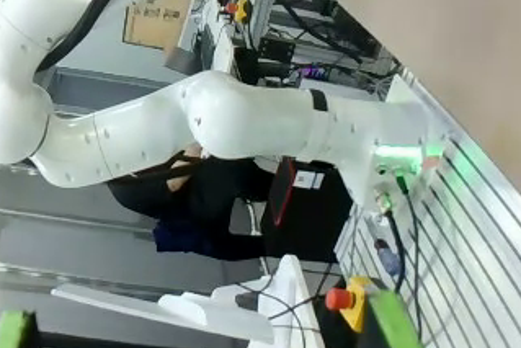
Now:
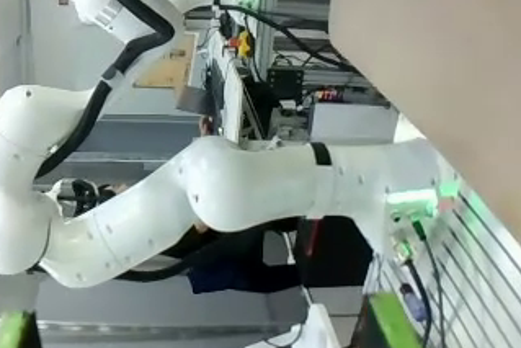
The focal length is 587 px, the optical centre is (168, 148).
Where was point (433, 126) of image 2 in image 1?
[434, 74]
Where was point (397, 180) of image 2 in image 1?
[387, 135]
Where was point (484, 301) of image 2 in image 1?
[459, 256]
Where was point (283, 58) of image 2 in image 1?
[275, 31]
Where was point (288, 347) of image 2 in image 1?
[258, 292]
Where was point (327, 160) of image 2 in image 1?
[323, 106]
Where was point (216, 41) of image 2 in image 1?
[211, 7]
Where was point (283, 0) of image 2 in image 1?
out of view
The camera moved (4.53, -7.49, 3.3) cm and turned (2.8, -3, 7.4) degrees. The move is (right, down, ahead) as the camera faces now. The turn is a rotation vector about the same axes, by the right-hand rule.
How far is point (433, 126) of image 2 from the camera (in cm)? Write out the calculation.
Same point in image 1: (434, 74)
Lens distortion: too large to triangulate
Depth ≈ 61.5 cm
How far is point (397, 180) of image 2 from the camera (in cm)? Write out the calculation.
Same point in image 1: (387, 135)
Lens distortion: too large to triangulate
Depth ≈ 84.0 cm
